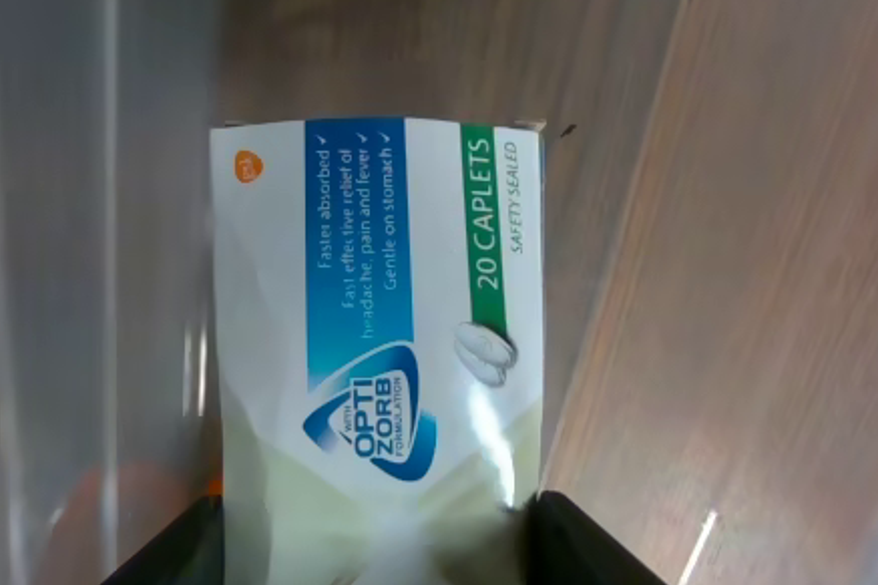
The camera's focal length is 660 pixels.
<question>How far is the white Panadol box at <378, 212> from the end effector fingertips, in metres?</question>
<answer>0.046 metres in a straight line.</answer>
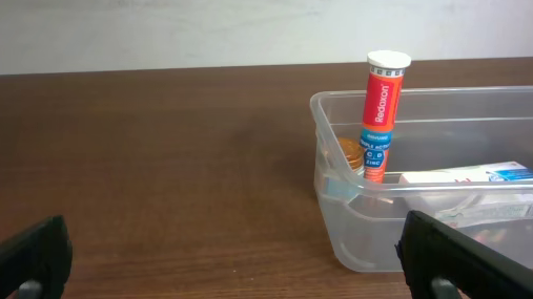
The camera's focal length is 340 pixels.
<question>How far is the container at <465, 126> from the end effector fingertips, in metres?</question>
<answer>0.319 metres in a straight line.</answer>
